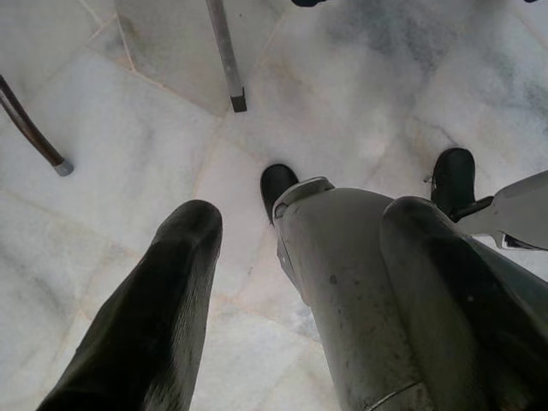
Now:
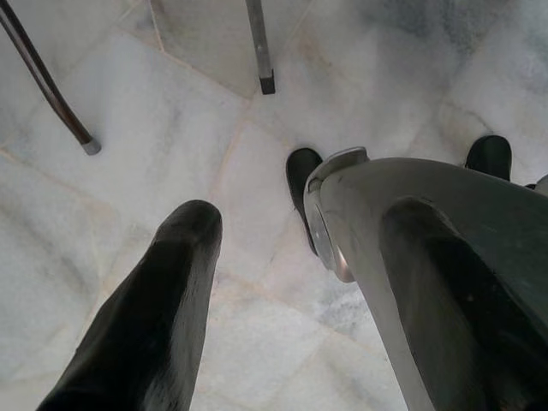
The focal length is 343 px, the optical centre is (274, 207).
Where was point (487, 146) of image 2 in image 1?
[452, 158]
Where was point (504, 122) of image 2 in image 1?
[467, 134]
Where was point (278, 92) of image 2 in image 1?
[250, 110]
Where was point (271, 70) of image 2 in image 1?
[242, 89]
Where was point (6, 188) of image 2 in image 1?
out of view
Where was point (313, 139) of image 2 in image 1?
[286, 155]
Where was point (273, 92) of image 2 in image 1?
[245, 109]
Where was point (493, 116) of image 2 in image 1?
[457, 129]
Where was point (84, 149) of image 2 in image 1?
[56, 170]
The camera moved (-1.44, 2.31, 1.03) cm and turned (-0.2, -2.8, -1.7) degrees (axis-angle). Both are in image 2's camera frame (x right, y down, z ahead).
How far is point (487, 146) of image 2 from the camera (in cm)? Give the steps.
Match in image 1: (452, 158)
Lens distortion: small
With the camera's turn undone = (452, 158) rotated by (0.2, 2.8, 1.7) degrees = (475, 161)
Parallax in y = 161 − 146 = 15 px
Pixels from centre = 161 − 207 = -46 px
Depth = (focal length × move down − pixels from centre × move ahead) ÷ parallax = (343 × 2.31 − (-46) × 1.03) ÷ 15 = (792.33 − (-47.38)) ÷ 15 = 839.71 ÷ 15 = 56.0 cm
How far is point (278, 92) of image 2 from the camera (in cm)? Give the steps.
Match in image 1: (250, 110)
Lens distortion: small
With the camera's turn undone = (250, 110) rotated by (0.2, 2.8, 1.7) degrees = (270, 108)
Parallax in y = 108 − 92 = 16 px
Pixels from centre = 108 − 207 = -99 px
Depth = (focal length × move down − pixels from centre × move ahead) ÷ parallax = (343 × 2.31 − (-99) × 1.03) ÷ 16 = (792.33 − (-101.97)) ÷ 16 = 894.3 ÷ 16 = 55.9 cm
